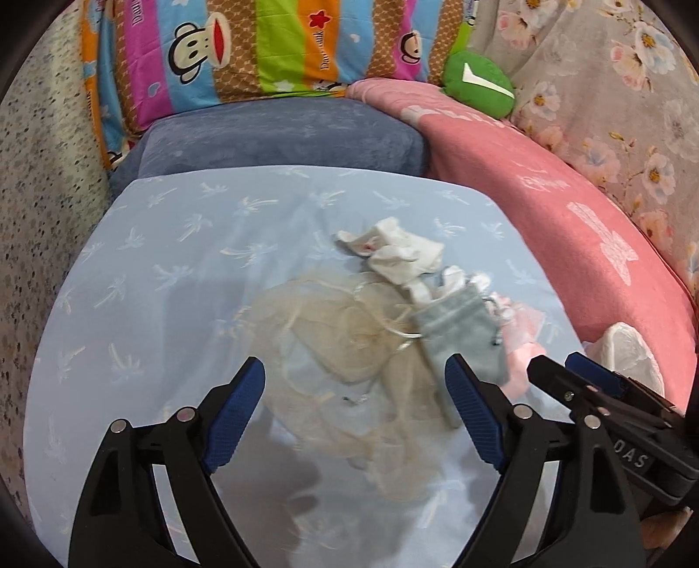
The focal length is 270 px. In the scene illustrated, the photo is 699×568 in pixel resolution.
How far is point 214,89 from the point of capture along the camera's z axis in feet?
1.791

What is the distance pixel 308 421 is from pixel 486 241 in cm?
32.0

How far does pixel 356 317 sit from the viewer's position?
0.653 feet

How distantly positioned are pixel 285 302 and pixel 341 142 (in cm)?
46.7

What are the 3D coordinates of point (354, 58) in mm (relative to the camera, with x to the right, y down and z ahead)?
(-5, -777, 677)

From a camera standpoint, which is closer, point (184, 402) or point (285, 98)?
point (184, 402)

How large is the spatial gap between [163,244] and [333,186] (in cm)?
23.9

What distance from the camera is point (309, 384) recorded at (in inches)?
7.43

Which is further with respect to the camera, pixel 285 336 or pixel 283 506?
pixel 285 336

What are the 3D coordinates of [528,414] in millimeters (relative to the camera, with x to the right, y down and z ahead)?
(55, 41, 65)

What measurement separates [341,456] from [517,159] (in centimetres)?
69.5

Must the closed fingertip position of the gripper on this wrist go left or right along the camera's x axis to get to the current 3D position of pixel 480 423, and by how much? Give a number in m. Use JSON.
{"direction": "right", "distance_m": 0.042}

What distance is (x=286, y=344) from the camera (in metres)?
0.206

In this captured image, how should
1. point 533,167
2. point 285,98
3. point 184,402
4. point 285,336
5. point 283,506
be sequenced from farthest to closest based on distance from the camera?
point 285,98 → point 533,167 → point 285,336 → point 184,402 → point 283,506

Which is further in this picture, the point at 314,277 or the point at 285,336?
the point at 314,277

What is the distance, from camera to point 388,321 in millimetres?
192

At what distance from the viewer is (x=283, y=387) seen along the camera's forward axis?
0.183 meters

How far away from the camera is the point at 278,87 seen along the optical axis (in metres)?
0.659

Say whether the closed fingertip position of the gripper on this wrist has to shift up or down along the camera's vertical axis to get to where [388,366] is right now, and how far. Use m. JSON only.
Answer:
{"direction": "down", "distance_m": 0.021}

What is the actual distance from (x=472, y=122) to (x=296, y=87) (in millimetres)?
574

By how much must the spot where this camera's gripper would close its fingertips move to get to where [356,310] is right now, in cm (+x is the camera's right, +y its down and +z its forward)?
(0.1, -1.6, 7.1)

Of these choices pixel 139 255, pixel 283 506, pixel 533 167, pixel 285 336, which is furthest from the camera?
pixel 533 167

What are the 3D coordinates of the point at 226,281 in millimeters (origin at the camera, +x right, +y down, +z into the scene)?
(-122, -4, 234)

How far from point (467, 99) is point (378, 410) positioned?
4.014ft

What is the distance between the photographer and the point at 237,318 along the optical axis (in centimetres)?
21.2

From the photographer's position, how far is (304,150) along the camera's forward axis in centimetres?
50.4

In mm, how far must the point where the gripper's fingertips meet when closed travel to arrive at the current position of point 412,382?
65
